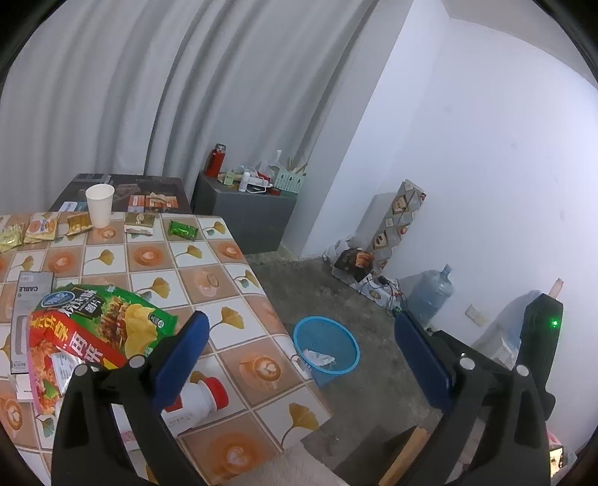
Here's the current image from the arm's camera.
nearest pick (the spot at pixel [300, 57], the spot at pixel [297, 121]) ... the spot at pixel [300, 57]
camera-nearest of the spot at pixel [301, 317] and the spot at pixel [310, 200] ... the spot at pixel [301, 317]
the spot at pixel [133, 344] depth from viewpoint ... 193 mm
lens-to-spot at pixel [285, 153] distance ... 1510 mm
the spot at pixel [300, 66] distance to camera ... 1103 mm
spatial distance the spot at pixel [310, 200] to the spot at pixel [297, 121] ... 568 mm
